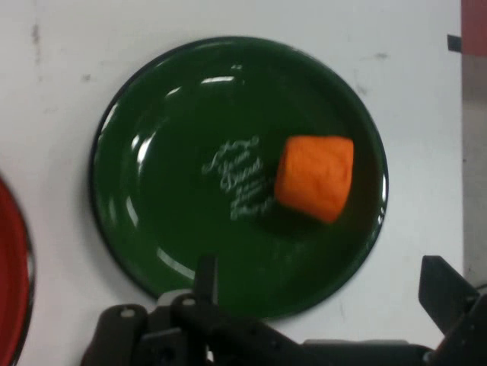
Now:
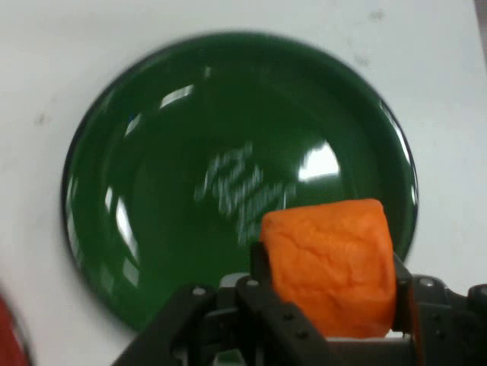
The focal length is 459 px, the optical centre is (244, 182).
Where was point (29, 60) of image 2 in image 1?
[88, 28]
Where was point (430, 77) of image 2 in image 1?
[416, 115]
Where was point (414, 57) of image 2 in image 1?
[406, 96]
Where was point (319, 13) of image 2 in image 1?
[335, 44]
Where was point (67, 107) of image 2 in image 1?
[112, 72]
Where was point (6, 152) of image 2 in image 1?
[53, 97]
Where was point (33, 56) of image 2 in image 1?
[92, 26]
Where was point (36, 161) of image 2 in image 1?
[77, 110]
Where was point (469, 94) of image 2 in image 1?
[445, 136]
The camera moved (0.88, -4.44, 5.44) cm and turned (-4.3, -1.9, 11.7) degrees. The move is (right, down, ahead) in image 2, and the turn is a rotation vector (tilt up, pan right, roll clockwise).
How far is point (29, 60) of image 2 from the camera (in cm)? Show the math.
Same point in image 1: (88, 28)
Lens distortion: small
Without the rotation = (88, 28) rotated by (4.3, 1.9, -11.7) degrees = (69, 25)
Shift in x = 69 - 29 = 40 px
Pixels from centre = 69 - 244 = -175 px
Depth = (focal length * move right - pixels from centre * move ahead) / shift = (459 * 0.88 - (-175) * 5.44) / 40 = (403.92 - (-952)) / 40 = 1355.92 / 40 = 33.9 cm
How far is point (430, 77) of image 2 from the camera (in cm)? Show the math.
Same point in image 1: (416, 115)
Lens distortion: small
Without the rotation = (416, 115) rotated by (4.3, 1.9, -11.7) degrees = (415, 42)
Shift in y = 42 - 77 = -35 px
Pixels from centre = 42 - 182 = -140 px
Depth = (focal length * move down - pixels from centre * move ahead) / shift = (459 * (-4.44) - (-140) * 5.44) / (-35) = (-2037.96 - (-761.6)) / (-35) = -1276.36 / (-35) = 36.5 cm
